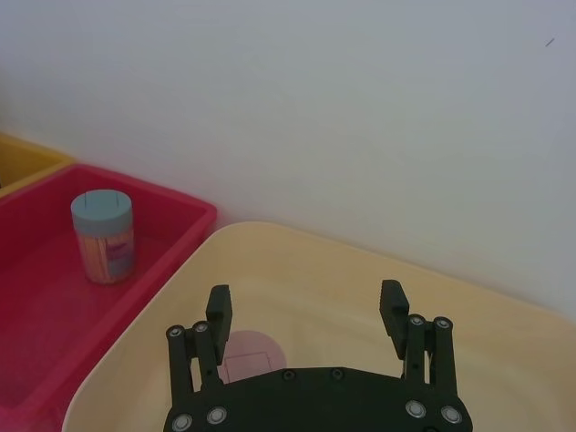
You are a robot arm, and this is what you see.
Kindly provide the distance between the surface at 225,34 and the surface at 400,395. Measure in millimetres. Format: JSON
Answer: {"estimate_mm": 291}
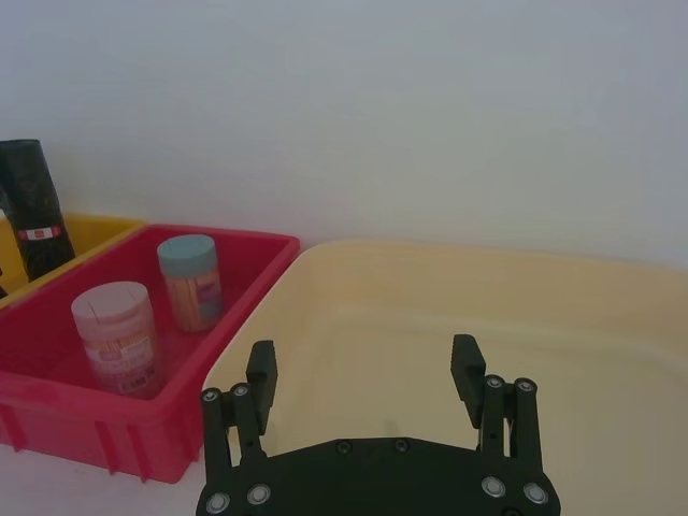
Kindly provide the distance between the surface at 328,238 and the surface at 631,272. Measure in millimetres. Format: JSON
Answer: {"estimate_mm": 270}
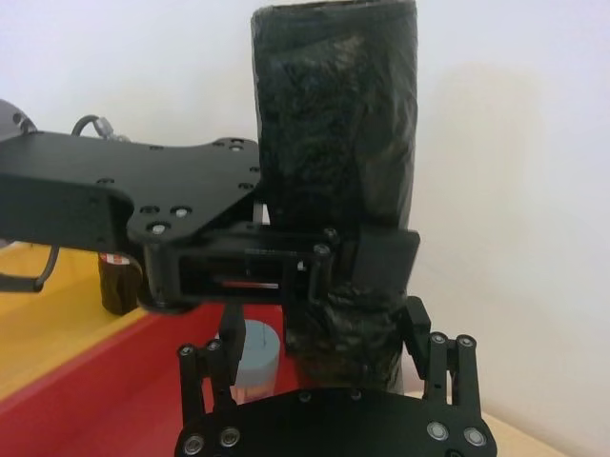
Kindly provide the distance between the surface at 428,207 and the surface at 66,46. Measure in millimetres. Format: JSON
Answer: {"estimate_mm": 438}
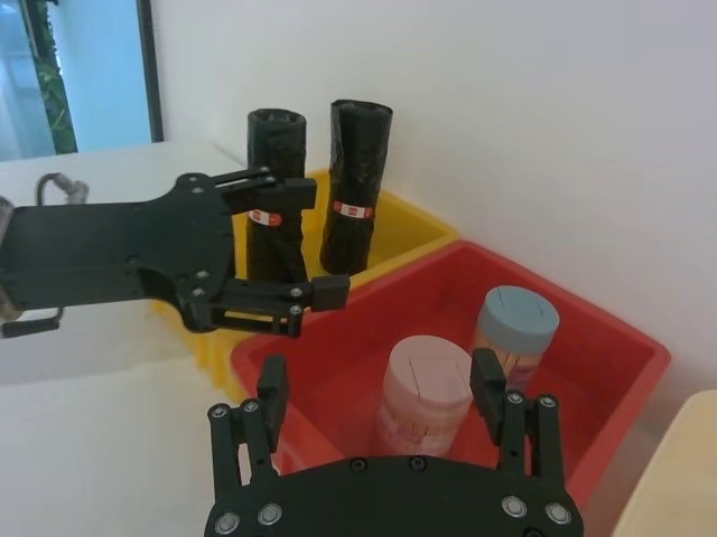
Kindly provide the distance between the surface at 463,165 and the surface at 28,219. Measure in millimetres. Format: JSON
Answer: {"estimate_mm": 309}
